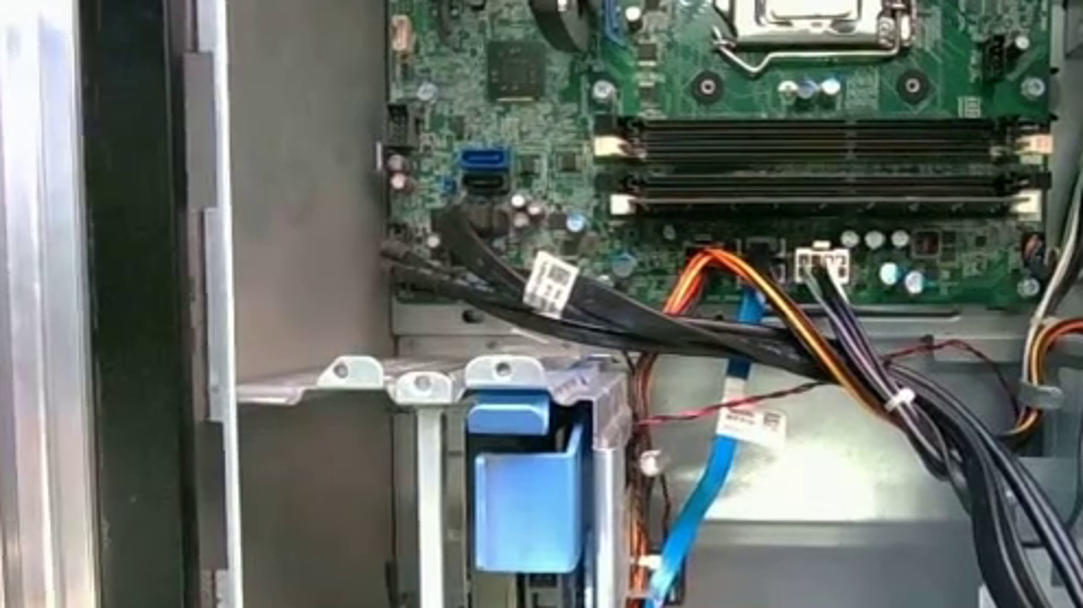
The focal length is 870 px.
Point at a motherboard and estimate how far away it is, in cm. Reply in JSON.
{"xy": [758, 38], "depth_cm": 31.2}
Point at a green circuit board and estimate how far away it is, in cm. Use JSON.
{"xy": [480, 82], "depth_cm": 32.2}
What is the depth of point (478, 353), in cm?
34.0
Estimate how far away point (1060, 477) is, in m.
0.277
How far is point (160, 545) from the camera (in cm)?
17.6
